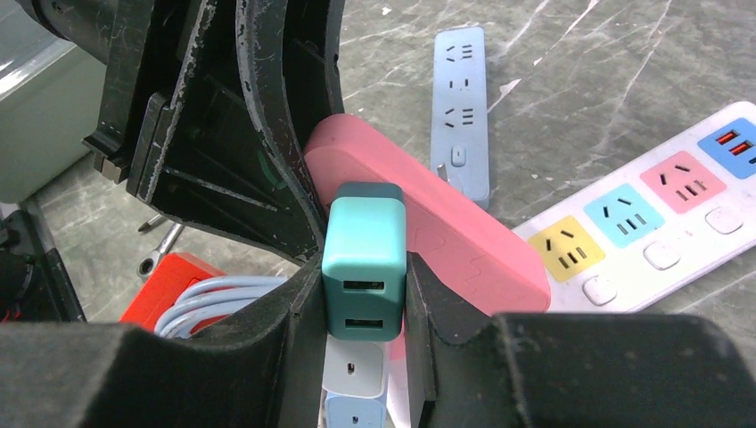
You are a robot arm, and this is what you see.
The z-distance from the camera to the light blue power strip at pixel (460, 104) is 12.3 inches.
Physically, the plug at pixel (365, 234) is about 2.2 inches in length.
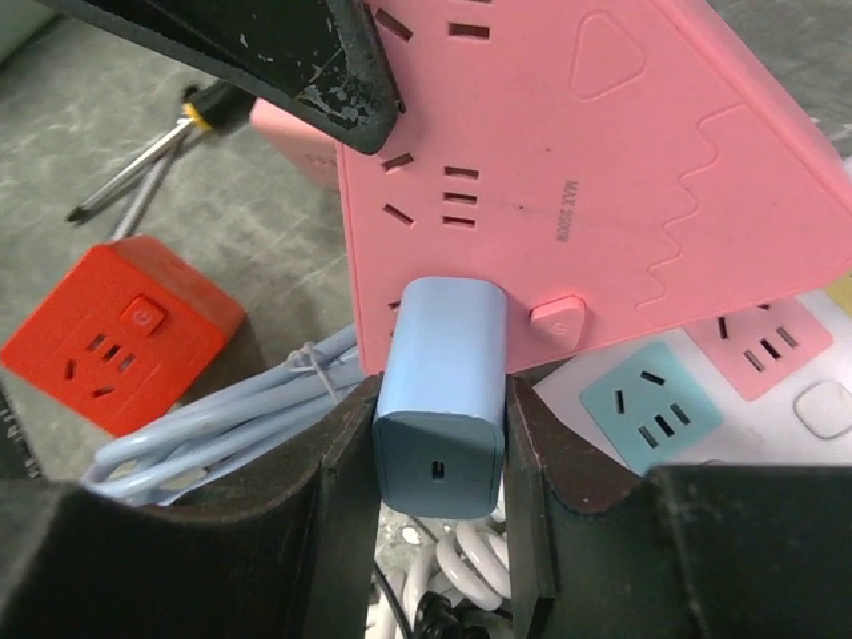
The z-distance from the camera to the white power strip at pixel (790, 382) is 7.1 inches.
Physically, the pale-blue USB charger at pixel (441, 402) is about 2.2 inches in length.
